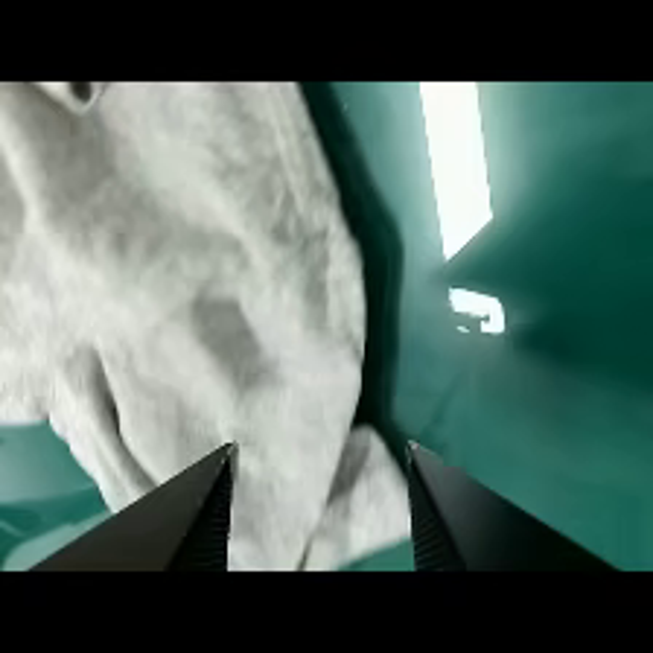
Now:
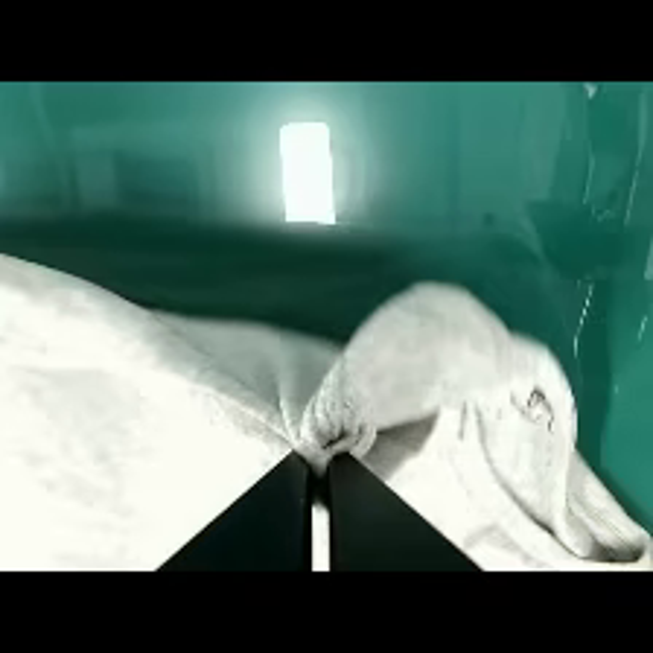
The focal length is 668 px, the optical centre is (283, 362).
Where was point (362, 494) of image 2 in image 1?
on the gripper
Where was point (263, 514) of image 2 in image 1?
on the gripper
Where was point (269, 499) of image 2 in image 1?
on the gripper
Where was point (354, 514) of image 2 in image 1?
on the gripper
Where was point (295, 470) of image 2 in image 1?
on the gripper
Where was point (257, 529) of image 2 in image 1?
on the gripper
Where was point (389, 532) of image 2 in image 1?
on the gripper
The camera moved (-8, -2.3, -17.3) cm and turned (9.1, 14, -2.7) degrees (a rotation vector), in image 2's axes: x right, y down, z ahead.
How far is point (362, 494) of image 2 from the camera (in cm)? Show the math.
Same point in image 1: it moves with the camera, so can't triangulate
Estimated depth ≈ 13.6 cm
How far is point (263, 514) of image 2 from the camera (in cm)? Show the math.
Same point in image 1: it moves with the camera, so can't triangulate
Estimated depth ≈ 12.4 cm
